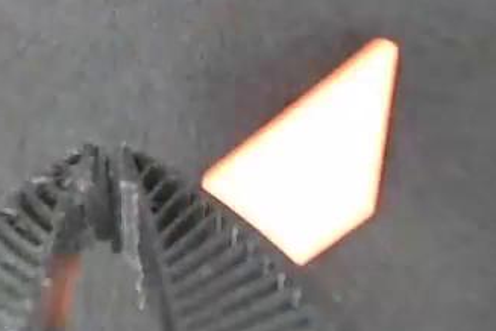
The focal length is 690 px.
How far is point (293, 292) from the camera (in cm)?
9.0
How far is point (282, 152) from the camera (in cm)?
14.6
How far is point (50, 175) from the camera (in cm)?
11.8
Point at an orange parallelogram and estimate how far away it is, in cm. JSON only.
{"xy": [314, 160], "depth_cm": 14.7}
